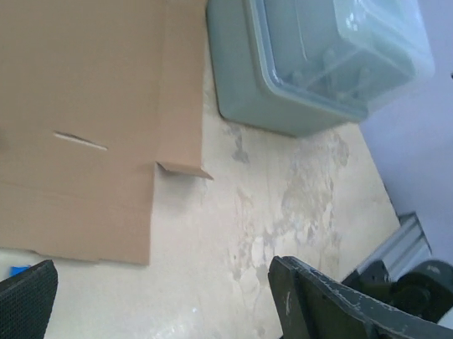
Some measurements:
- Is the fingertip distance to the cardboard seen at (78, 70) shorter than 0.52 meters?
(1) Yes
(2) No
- (1) Yes
